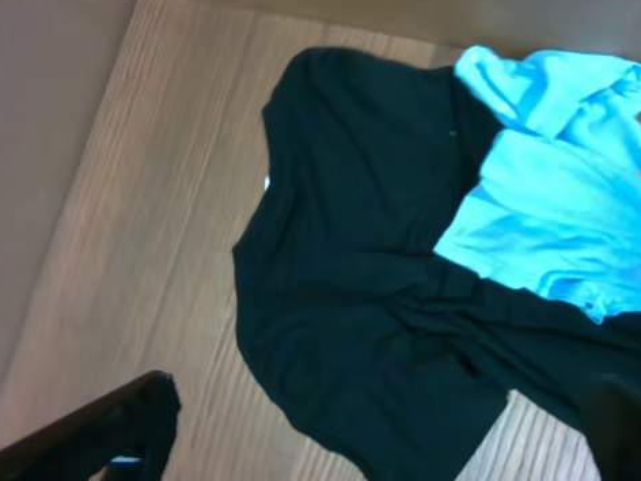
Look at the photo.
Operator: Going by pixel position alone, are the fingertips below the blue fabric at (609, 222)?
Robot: Yes.
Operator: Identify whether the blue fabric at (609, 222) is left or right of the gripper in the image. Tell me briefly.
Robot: right
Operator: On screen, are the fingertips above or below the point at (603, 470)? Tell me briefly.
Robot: In the picture, the fingertips are above the point at (603, 470).
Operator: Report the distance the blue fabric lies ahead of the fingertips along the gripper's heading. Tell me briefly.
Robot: 258 millimeters along the approach axis.
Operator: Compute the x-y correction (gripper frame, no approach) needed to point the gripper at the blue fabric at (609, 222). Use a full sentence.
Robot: It's 184 millimeters right and 68 millimeters down in the gripper's frame.
